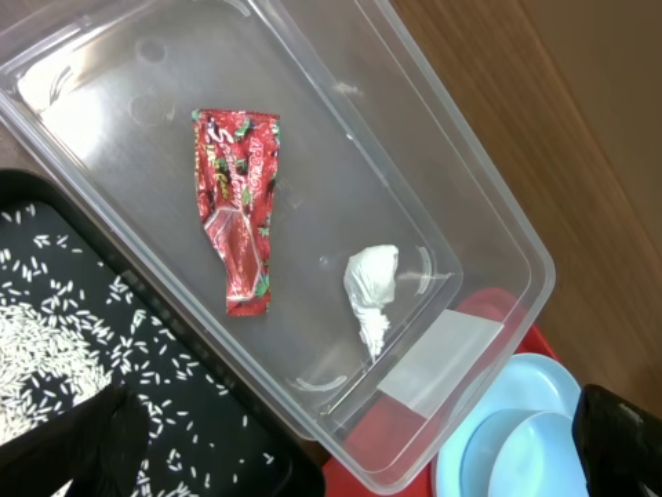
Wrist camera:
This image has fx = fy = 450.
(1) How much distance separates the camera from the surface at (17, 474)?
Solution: ~6.5 cm
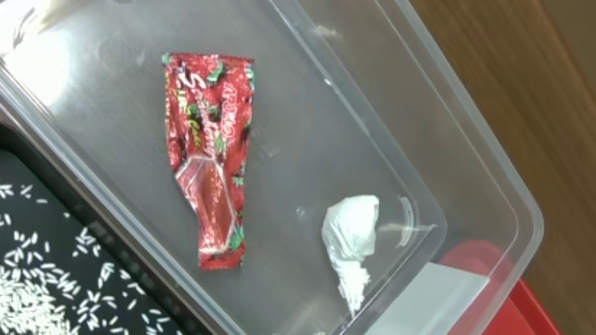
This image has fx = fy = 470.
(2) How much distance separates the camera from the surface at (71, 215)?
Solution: ~28.3 cm
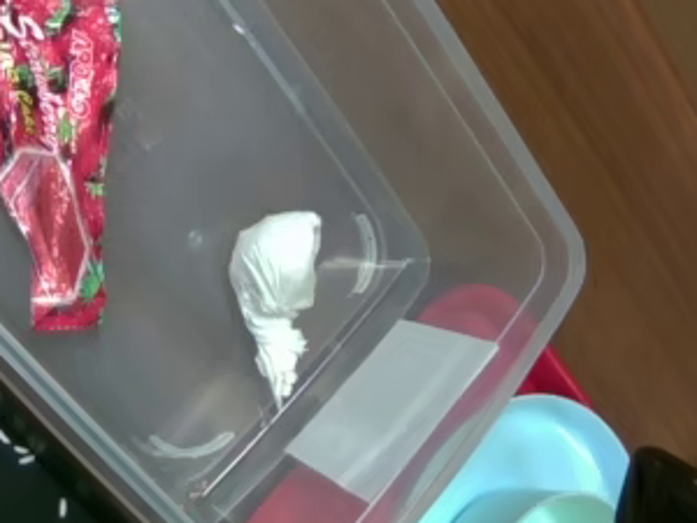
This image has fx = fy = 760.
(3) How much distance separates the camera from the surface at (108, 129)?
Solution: ~29.4 cm
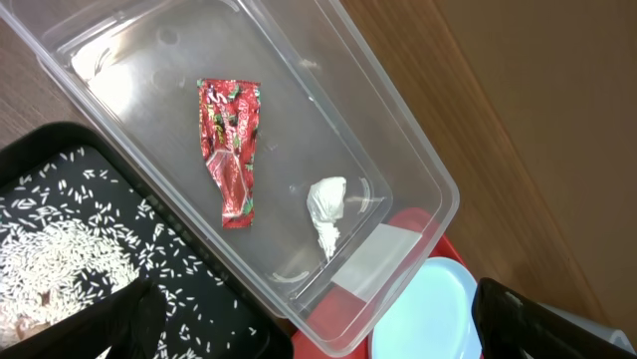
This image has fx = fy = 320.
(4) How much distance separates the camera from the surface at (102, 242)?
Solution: ~25.9 cm
